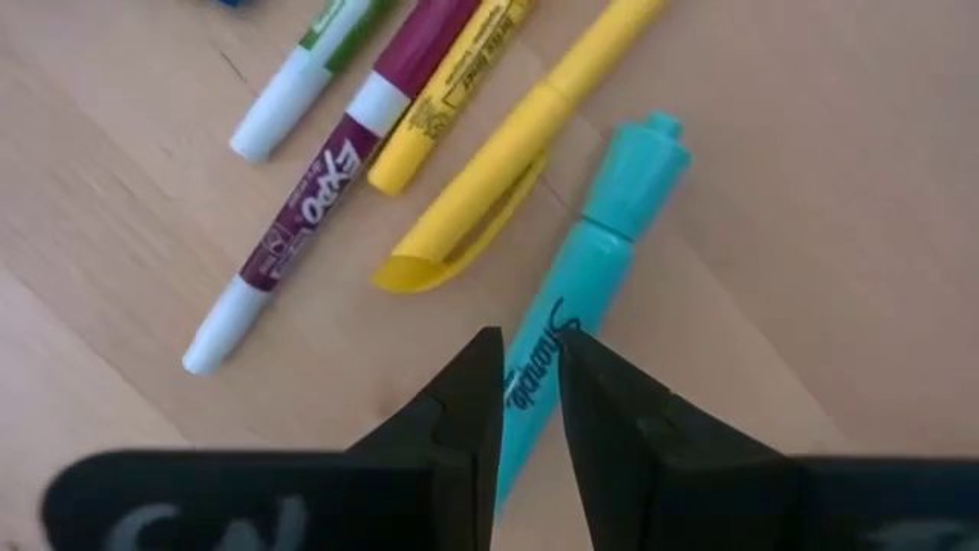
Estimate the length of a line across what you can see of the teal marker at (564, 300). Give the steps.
True span ≈ 1.6 cm
Opposite edges: (541, 288), (601, 321)
Span in the image = sqrt((601 - 541)^2 + (321 - 288)^2) = 68 px
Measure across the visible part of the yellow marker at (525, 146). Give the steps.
True span ≈ 1.4 cm
Opposite edges: (502, 126), (546, 164)
Span in the image = sqrt((546 - 502)^2 + (164 - 126)^2) = 58 px
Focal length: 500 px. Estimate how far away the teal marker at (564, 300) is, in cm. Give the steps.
Distance from the camera = focal length * true span / span in the image = 500 * 1.6 / 68 = 11.8 cm
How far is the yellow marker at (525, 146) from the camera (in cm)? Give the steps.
Distance from the camera = focal length * true span / span in the image = 500 * 1.4 / 58 = 12.1 cm
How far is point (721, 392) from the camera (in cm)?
13.1
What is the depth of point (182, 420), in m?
0.136
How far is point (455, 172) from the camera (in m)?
0.125
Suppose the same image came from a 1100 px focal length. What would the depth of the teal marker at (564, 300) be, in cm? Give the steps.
Distance from the camera = focal length * true span / span in the image = 1100 * 1.6 / 68 = 25.9 cm
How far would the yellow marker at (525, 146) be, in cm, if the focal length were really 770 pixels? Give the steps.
Distance from the camera = focal length * true span / span in the image = 770 * 1.4 / 58 = 18.6 cm
